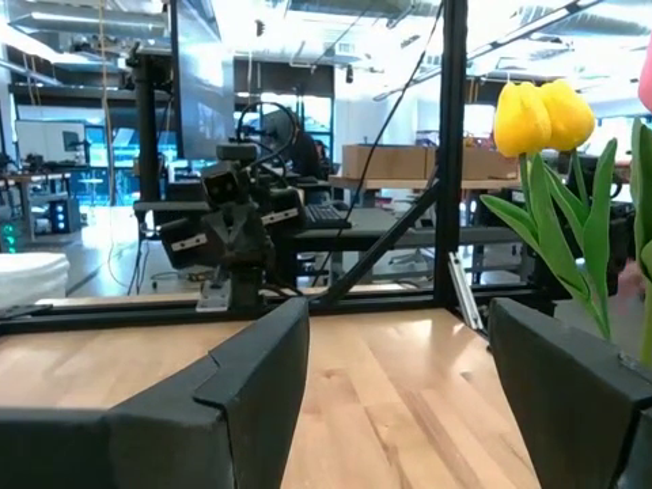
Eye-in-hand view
[INFO] depth reading for the surface at (53, 266) (centimetres): 226
[INFO] the surface at (146, 355) range from camera (centimetres): 64
[INFO] farther-by the surface at (125, 143) vs the surface at (510, 428) (centimetres): 510
[INFO] which nearer the surface at (458, 433) or the surface at (550, 395): surface at (550, 395)
[INFO] camera depth of the surface at (395, 232) (centimetres): 80
